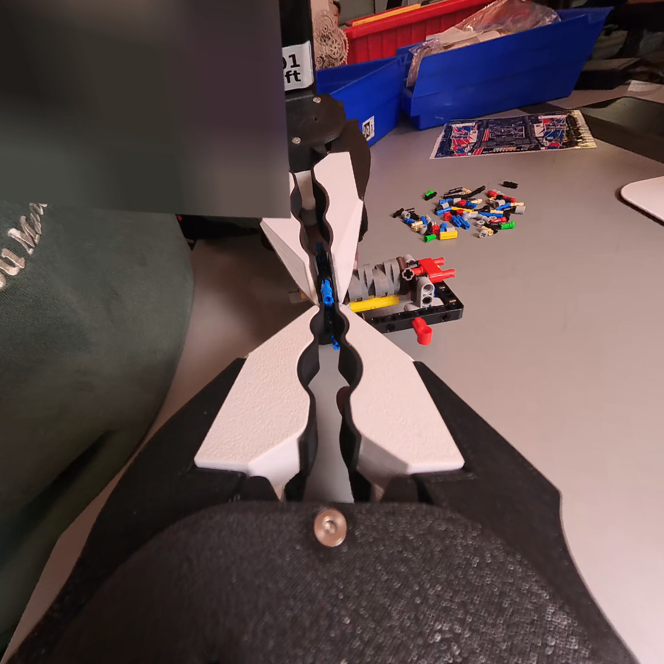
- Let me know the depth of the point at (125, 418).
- ~19.4 centimeters.
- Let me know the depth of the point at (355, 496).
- ~15.0 centimeters.
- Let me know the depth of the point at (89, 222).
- ~20.1 centimeters.
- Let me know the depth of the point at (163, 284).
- ~25.5 centimeters.
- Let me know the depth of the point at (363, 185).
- ~17.1 centimeters.
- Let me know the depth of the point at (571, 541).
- ~12.3 centimeters.
